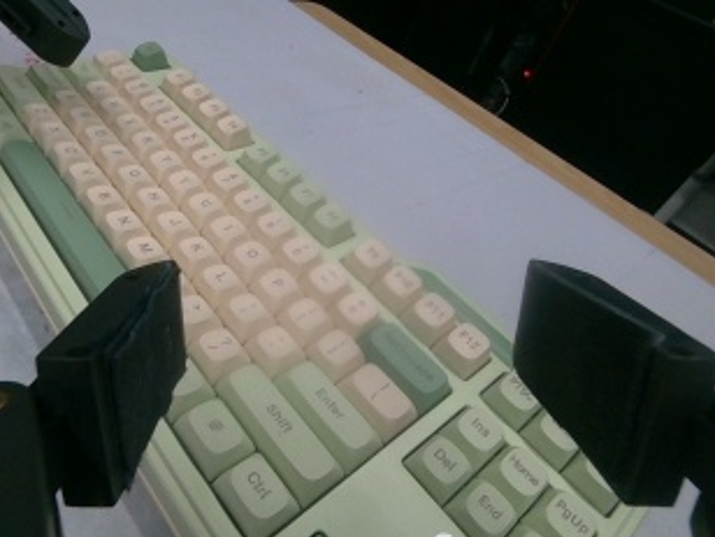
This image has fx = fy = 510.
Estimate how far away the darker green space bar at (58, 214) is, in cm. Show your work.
Physical span ~ 1.6 cm
Edge pixels: (43, 225), (75, 202)
Span in pixels = sqrt((75 - 43)**2 + (225 - 202)**2) = 39 px
Distance = focal length * physical span / span in pixels = 510 * 1.6 / 39 = 20.9 cm
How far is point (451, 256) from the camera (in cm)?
30.7
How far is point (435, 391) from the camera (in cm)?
18.5
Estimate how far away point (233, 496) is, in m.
0.15
